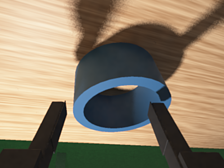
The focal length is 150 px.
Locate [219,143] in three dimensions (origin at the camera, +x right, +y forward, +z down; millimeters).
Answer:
(279, 421, 153)

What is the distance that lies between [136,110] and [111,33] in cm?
9.8

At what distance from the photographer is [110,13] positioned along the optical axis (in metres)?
0.124

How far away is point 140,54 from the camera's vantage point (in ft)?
0.466

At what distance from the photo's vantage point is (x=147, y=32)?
0.472 ft

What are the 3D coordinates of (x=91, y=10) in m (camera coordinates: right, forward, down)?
(-0.017, 0.120, -0.061)

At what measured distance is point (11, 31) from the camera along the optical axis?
123 millimetres

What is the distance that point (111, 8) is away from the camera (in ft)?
0.398

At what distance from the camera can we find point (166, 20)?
0.136 metres

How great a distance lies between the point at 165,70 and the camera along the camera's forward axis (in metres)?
0.186

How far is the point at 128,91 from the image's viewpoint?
209 millimetres

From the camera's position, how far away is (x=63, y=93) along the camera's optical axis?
194mm

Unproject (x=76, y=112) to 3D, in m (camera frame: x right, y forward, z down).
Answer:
(-0.035, 0.144, 0.027)
